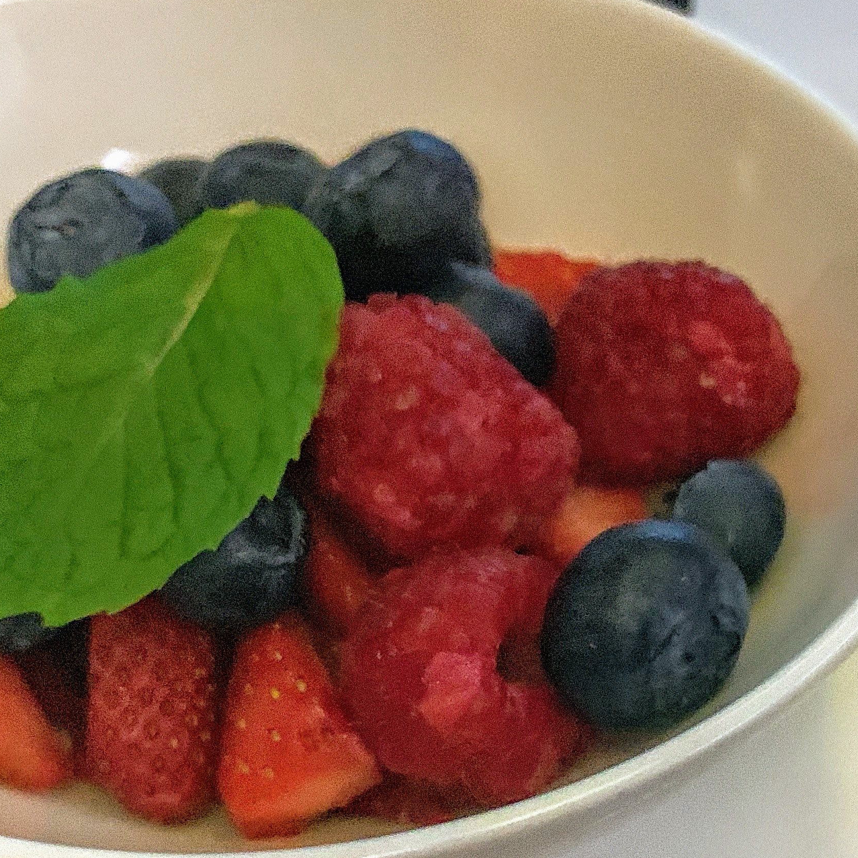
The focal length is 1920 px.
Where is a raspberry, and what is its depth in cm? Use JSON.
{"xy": [435, 433], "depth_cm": 17.4}
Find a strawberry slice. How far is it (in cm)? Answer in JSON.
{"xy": [287, 735], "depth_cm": 16.7}
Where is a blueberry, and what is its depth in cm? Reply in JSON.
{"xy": [644, 624], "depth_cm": 16.2}
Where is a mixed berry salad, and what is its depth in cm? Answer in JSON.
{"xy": [310, 495], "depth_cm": 18.4}
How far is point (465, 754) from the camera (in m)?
0.162
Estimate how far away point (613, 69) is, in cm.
21.7
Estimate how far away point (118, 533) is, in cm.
16.3
